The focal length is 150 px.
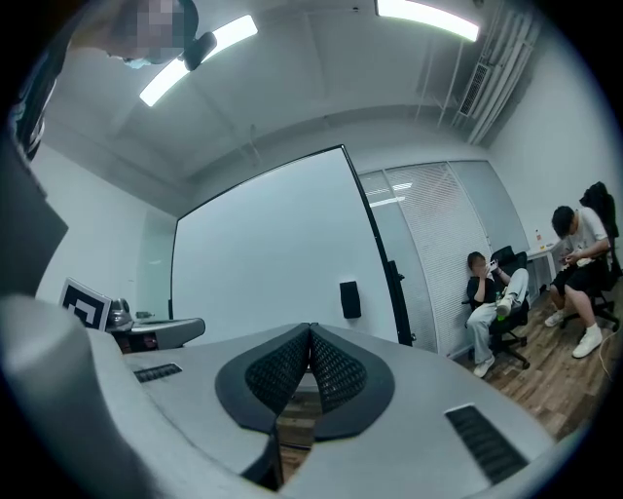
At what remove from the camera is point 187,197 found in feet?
7.150

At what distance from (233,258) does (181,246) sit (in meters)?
0.485

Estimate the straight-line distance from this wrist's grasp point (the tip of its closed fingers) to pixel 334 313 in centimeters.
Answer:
38.2

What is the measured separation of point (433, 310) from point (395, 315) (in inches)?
56.85

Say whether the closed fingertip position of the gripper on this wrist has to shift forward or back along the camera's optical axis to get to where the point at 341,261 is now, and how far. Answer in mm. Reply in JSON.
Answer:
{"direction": "forward", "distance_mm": 376}

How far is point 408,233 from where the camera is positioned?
1507mm

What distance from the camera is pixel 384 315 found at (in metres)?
0.406

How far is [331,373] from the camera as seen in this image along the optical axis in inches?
2.89

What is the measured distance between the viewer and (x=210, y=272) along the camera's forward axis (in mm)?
618

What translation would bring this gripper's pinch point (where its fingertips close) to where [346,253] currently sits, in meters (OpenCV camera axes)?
(0.120, -0.034, 0.378)

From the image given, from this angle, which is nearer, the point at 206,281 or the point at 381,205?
the point at 206,281

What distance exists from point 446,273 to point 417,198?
97.3 centimetres

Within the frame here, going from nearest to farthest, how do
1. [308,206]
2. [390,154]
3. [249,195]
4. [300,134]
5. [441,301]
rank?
[308,206]
[249,195]
[441,301]
[390,154]
[300,134]

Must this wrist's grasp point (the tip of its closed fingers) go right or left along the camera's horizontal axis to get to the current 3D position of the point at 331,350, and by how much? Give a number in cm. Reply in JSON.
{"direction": "right", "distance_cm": 1.8}

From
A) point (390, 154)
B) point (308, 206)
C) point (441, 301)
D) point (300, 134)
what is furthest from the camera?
point (300, 134)

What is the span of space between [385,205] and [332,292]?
158.2 cm

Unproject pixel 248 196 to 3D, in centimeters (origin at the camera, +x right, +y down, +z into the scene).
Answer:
(-31.0, -25.3, 66.3)

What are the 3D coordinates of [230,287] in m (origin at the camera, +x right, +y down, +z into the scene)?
(-0.349, 0.169, 0.568)

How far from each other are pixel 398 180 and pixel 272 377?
220.3 centimetres

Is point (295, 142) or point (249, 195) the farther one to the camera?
point (295, 142)

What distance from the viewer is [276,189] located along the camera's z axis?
0.627m

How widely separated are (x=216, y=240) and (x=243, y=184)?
318 mm

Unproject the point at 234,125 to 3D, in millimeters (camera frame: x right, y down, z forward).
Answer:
(-1116, -1759, 1588)

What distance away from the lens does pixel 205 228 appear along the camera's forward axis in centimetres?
69.9

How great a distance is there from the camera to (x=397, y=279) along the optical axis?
41.1 cm

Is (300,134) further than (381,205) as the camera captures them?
Yes

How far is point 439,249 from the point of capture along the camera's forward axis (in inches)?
54.82
